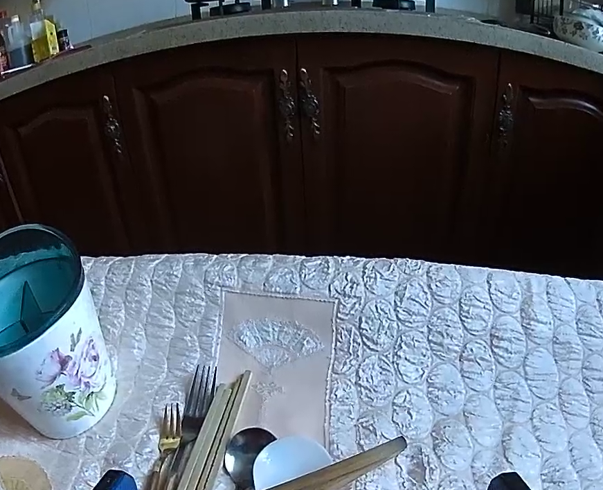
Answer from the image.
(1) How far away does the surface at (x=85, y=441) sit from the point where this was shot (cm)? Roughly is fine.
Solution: 29 centimeters
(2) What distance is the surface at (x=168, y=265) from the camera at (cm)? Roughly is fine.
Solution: 39 centimeters
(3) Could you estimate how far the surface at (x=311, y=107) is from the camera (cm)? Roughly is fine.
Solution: 86 centimeters
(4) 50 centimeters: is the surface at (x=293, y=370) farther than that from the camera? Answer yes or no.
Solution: no
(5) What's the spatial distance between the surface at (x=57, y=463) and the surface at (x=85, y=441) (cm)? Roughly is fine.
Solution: 3 centimeters
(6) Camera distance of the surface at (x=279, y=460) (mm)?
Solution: 262 millimeters
